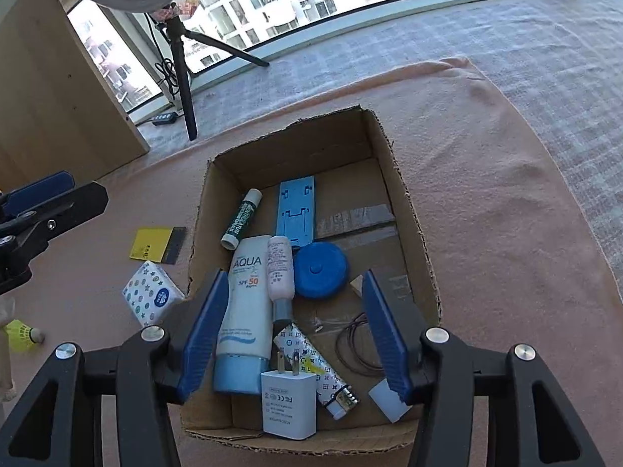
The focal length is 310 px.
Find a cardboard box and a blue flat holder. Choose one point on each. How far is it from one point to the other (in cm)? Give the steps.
Cardboard box: at (412, 227), depth ≈ 19.4 cm
Blue flat holder: at (295, 215), depth ≈ 28.9 cm
Gap across the image ≈ 7.7 cm
Depth gap = 28.9 − 19.4 = 9.5 cm
Distance = √(gap across the image² + depth gap²) = √(7.7² + 9.5²) = 12.2 cm
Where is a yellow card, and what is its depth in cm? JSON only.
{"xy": [159, 244], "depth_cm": 36.2}
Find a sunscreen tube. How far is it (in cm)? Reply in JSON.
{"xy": [246, 308], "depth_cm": 23.0}
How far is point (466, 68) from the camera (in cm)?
33.0
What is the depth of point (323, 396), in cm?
18.1
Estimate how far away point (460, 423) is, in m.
0.04
